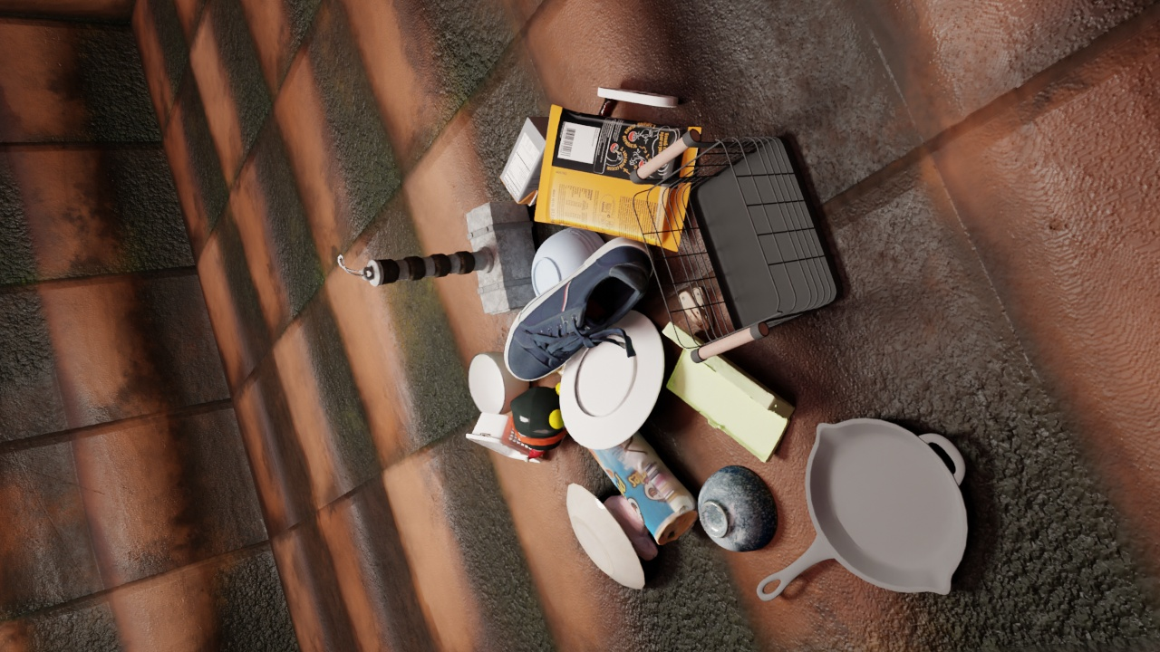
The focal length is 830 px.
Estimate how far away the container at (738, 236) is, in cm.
96.7
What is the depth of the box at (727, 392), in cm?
106.1
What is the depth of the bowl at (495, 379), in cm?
144.9
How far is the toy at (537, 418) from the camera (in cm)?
135.2
